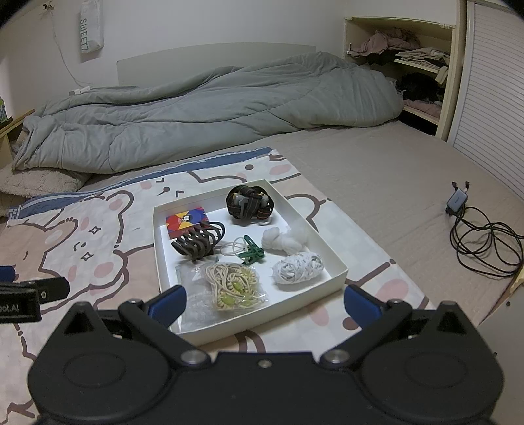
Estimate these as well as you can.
<question>Which is closer: the green clip @ (253, 254), the white shallow box @ (301, 297)?</question>
<answer>white shallow box</answer>
<question>The white cotton wad @ (304, 266) — how wide is it in reality? [m] Digits only.</question>
<answer>0.045</answer>
<question>Please tell me the depth of the white cotton wad @ (304, 266) as seen from the camera. [m] Digits only.</question>
<answer>0.374</answer>
<question>How long is the white cotton wad @ (304, 266) please? [m] Digits only.</question>
<answer>0.083</answer>
